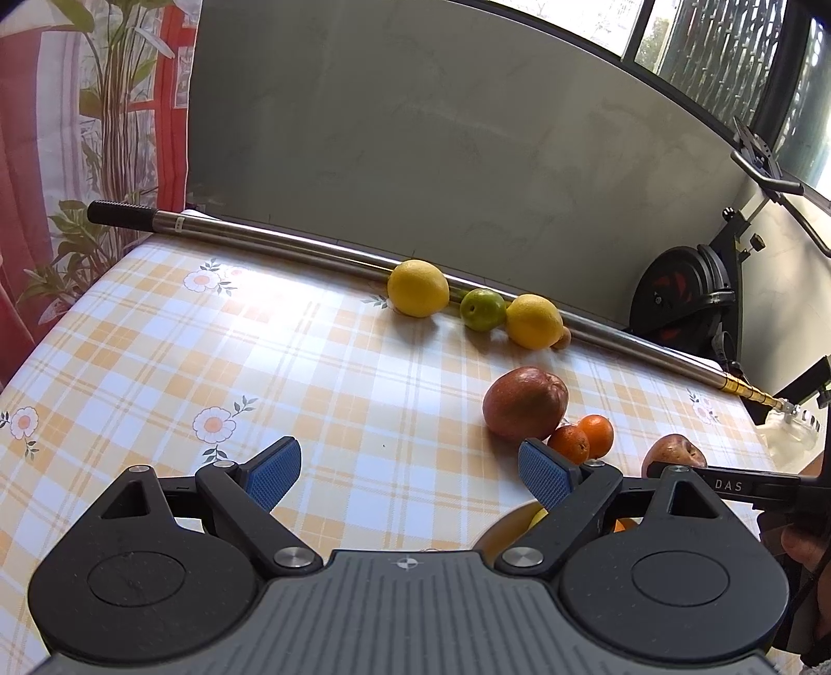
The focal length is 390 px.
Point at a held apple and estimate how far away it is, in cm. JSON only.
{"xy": [673, 451], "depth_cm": 24.5}
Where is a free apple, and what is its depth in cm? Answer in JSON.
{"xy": [525, 402], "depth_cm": 27.9}
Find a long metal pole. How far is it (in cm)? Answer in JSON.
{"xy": [312, 241], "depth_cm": 41.1}
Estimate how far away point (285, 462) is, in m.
0.13
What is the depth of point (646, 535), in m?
0.06
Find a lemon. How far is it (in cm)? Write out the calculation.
Location: (418, 288)
Edges: (386, 288), (448, 288)
Size in pixels = 448 - 386 = 62 px
Physical size ~ 6.2 cm
Distance = focal length * physical size / size in pixels = 390 * 6.2 / 62 = 39.0 cm
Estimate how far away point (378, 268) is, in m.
0.42
